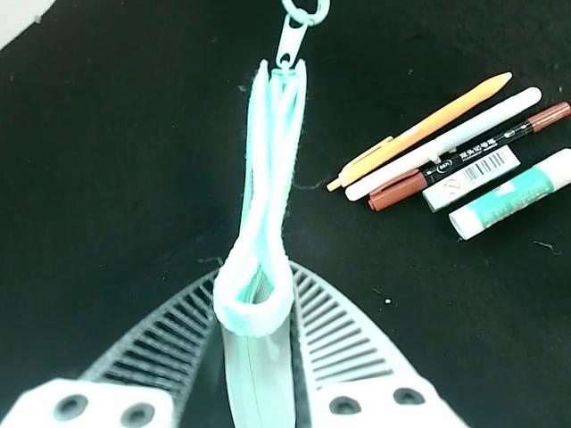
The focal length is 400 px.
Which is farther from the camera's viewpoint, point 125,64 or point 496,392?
point 125,64

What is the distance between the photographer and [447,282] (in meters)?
0.286

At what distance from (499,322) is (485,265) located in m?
0.039

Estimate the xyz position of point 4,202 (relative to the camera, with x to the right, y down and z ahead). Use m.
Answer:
(-0.283, -0.011, 0.407)

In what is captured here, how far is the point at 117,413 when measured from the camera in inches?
2.78

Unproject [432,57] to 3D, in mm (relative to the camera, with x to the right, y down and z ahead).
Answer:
(110, -117, 304)

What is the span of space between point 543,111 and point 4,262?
484mm

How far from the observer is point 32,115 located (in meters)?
0.417

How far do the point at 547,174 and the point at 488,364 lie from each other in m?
0.133

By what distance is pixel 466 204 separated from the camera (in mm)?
282

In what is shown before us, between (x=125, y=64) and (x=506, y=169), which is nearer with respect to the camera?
(x=506, y=169)

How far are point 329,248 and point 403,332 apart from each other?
8.0cm

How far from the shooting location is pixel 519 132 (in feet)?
0.916

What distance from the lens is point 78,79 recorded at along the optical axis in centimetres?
40.5

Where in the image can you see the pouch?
(260, 224)

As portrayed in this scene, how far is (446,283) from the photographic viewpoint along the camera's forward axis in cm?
28.6

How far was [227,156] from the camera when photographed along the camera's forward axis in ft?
1.125
